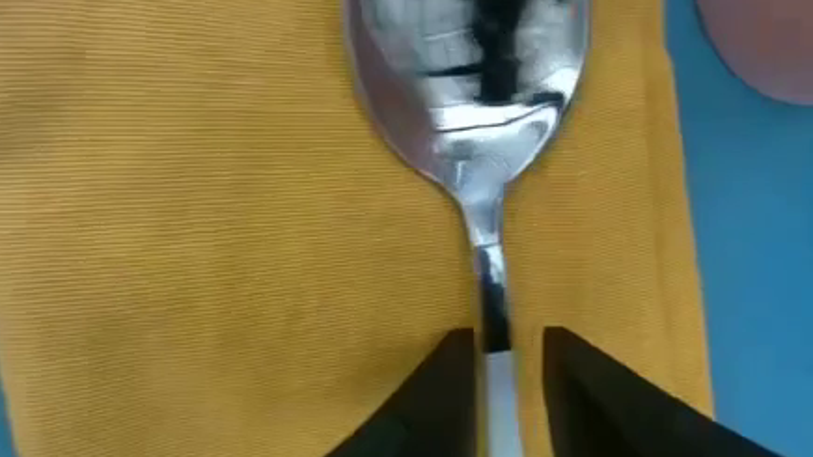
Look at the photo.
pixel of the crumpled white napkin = no crumpled white napkin visible
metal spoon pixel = x=474, y=28
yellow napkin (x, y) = x=183, y=180
